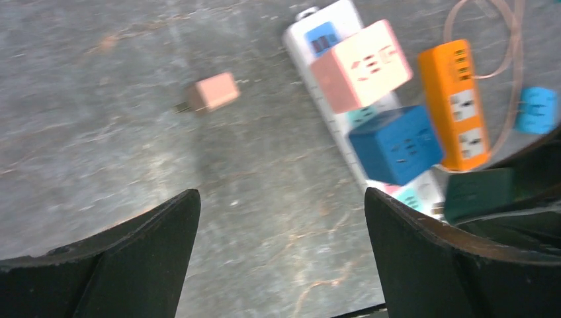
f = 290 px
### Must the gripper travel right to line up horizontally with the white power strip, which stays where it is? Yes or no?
Yes

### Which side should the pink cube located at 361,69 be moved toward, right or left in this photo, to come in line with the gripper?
Left

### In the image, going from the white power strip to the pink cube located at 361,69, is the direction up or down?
Up

